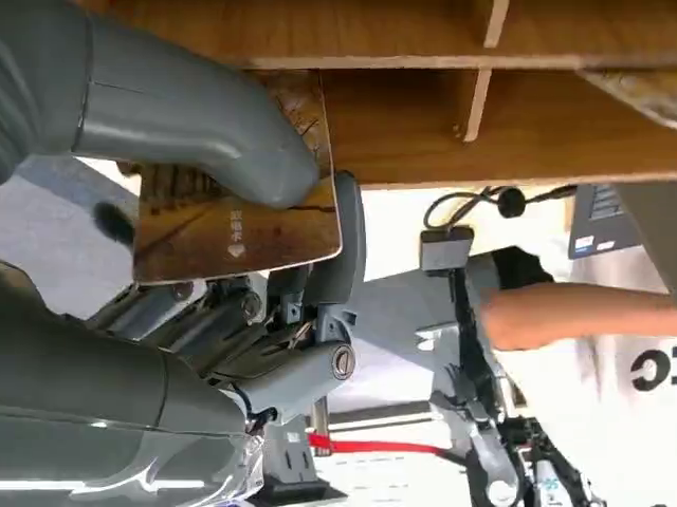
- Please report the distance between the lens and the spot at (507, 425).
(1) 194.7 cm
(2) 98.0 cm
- 1
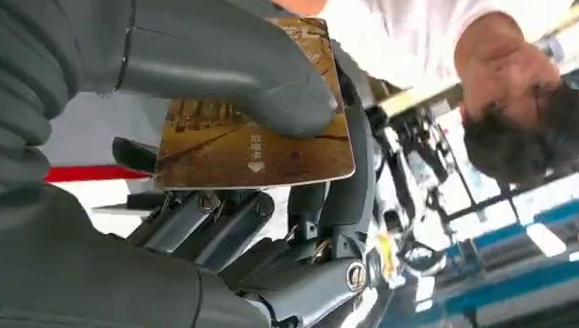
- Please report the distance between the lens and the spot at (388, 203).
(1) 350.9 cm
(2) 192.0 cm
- 2
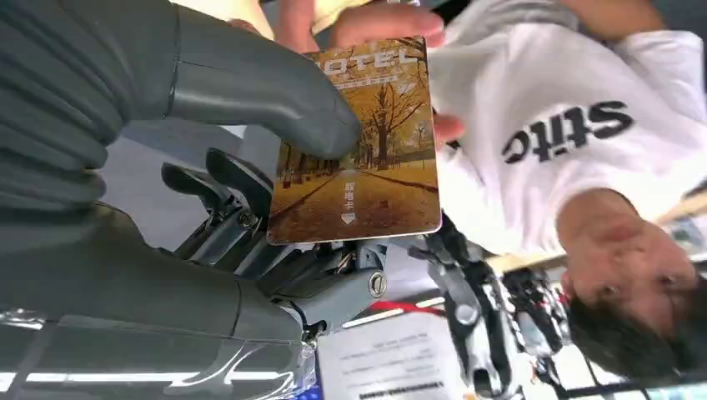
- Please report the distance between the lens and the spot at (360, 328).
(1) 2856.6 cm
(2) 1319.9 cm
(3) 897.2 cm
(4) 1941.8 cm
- 3
